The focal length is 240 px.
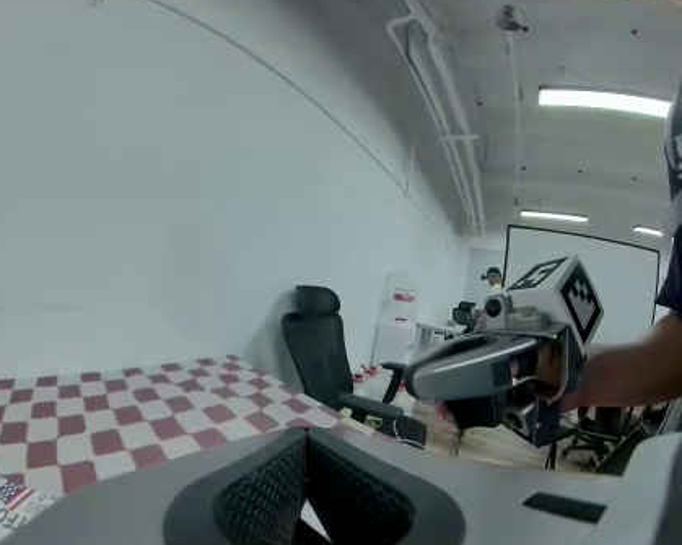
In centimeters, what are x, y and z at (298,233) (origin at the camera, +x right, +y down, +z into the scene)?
(-22.1, -21.0, 128.5)

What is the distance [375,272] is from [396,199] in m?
0.772

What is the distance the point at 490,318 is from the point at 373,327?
197.1cm

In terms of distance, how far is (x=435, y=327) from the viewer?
10.064 feet

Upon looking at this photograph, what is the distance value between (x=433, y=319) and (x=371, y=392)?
2682 millimetres

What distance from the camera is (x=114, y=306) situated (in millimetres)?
578

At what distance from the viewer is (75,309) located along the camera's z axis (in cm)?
47.1

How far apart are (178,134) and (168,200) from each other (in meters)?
0.256

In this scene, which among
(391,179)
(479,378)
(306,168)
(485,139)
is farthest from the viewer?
(485,139)

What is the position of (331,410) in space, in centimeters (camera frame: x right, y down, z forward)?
(-2.0, 40.5, 64.9)

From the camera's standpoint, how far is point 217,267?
0.902 m

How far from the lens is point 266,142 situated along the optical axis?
3.478 feet

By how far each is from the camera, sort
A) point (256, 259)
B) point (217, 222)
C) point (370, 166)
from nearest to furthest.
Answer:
1. point (217, 222)
2. point (256, 259)
3. point (370, 166)

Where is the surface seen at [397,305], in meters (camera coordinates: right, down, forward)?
(0.509, 0.283, 2.161)

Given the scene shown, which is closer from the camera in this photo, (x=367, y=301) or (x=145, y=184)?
(x=145, y=184)

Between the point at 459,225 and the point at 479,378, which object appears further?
the point at 459,225

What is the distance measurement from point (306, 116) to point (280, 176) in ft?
1.429

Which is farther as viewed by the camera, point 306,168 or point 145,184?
point 306,168

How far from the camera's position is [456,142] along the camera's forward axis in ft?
8.194

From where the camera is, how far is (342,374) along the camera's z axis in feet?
4.283

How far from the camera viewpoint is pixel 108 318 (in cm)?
55.7

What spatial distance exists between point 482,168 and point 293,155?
3.939 meters

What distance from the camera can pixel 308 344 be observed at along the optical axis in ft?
3.789
